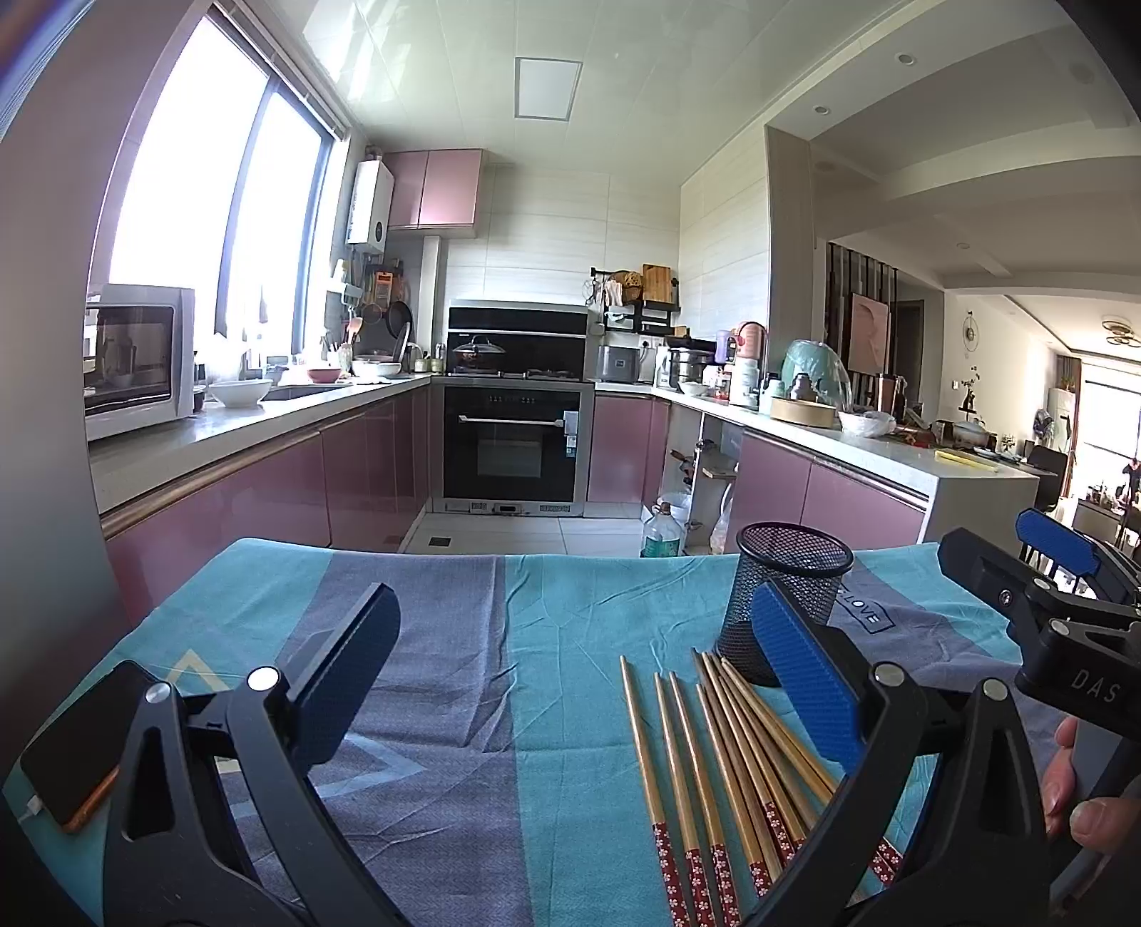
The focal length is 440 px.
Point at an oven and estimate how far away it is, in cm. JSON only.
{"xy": [517, 439], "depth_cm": 238.8}
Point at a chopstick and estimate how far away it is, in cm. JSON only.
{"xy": [640, 738], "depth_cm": 21.2}
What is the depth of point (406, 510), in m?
1.964
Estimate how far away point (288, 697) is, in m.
0.059
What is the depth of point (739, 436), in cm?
150.0
